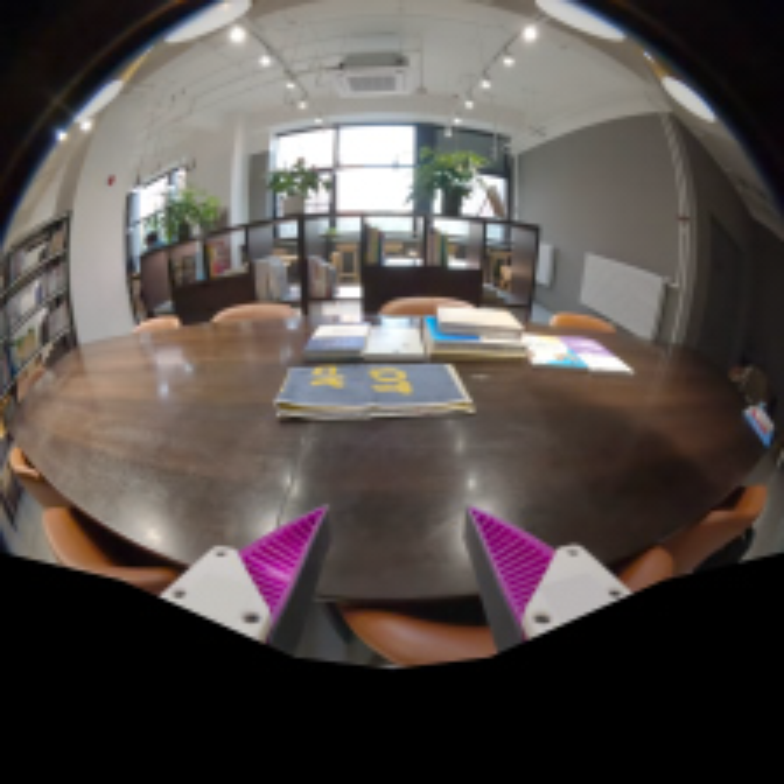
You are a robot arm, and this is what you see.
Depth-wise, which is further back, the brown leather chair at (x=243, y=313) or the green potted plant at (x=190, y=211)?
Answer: The green potted plant is the farther one.
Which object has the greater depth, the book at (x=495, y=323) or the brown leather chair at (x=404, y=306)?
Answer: The brown leather chair is the farther one.
